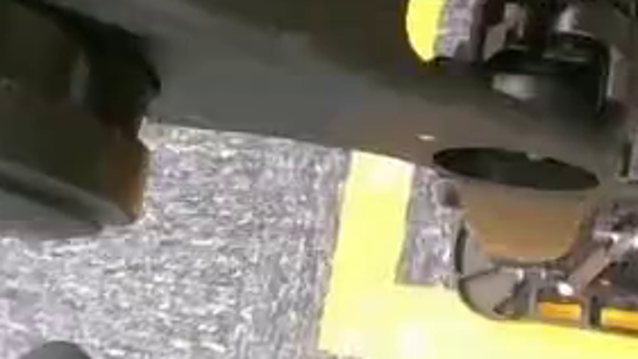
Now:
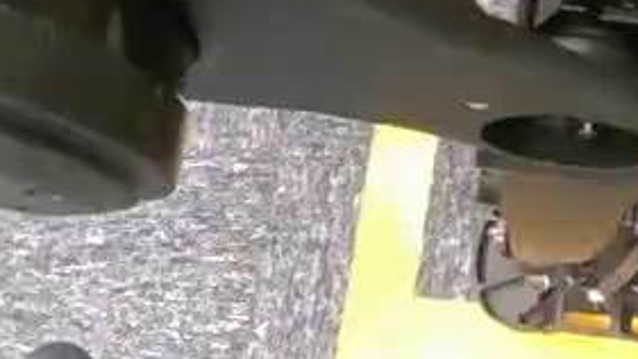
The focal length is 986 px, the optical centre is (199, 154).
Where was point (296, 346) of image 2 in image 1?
[280, 330]
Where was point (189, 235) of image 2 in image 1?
[179, 218]
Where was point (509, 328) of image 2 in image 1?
[484, 317]
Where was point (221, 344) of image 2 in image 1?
[208, 326]
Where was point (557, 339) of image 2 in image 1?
[530, 329]
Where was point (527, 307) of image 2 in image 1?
[502, 298]
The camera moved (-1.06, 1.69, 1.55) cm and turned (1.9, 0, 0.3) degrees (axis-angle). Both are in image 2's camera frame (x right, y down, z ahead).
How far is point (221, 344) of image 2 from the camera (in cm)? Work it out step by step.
Match in image 1: (208, 326)
Lens distortion: small
With the camera's turn undone = (208, 326) rotated by (-1.9, 0, -0.3) degrees = (209, 360)
Disparity in y = 360 − 344 = 16 px
Pixels from centre = 360 − 154 = 206 px
Depth = (focal length × move down − pixels from centre × move ahead) / disparity = (986 × 1.69 − 206 × 1.55) / 16 = (1666.34 − 319.3) / 16 = 1347.04 / 16 = 84.2 cm
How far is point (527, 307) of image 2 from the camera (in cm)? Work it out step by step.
Match in image 1: (502, 298)
Lens distortion: small
With the camera's turn undone = (502, 298) rotated by (-1.9, 0, -0.3) degrees = (504, 330)
Disparity in x = 504 − 527 = -23 px
Pixels from centre = 504 − 199 = 305 px
Depth = (focal length × move right − pixels from centre × move ahead) / disparity = (986 × (-1.06) − 305 × 1.55) / (-23) = (-1045.16 − 472.75) / (-23) = -1517.91 / (-23) = 66.0 cm
